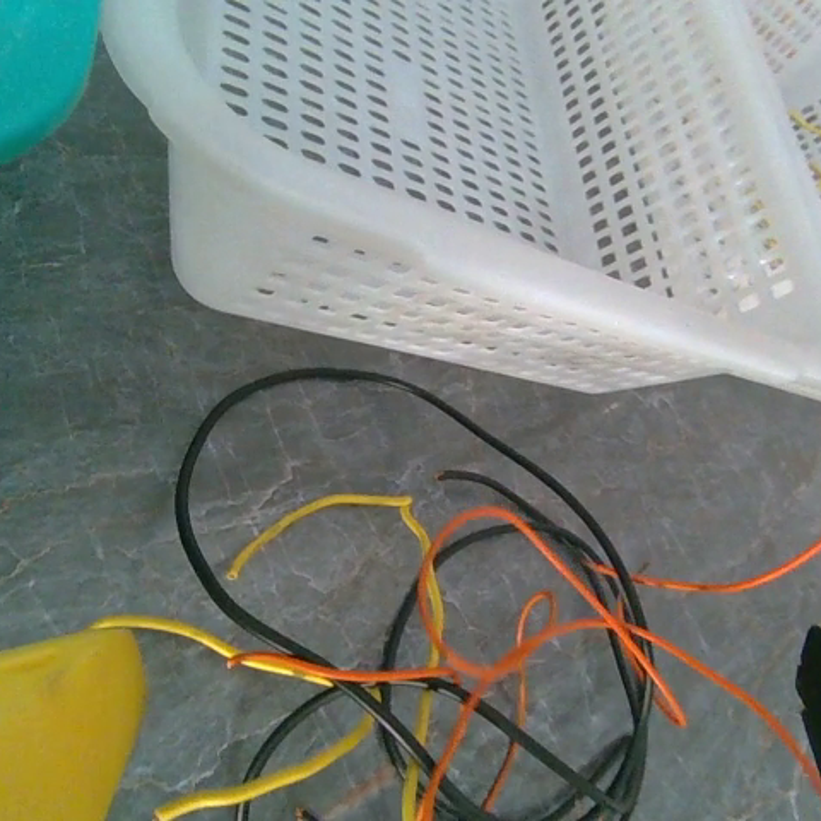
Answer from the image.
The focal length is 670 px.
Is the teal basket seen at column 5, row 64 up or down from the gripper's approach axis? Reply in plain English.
In gripper coordinates, the vertical direction toward the teal basket seen at column 5, row 64 is up.
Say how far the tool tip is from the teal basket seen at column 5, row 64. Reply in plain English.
Straight-line range from the fingertips to the teal basket seen at column 5, row 64: 10.3 centimetres.
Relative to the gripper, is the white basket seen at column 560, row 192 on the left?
No
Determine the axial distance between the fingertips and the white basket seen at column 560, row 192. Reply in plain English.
Measured along the approach axis, the fingertips are short of the white basket seen at column 560, row 192 by 30.3 centimetres.
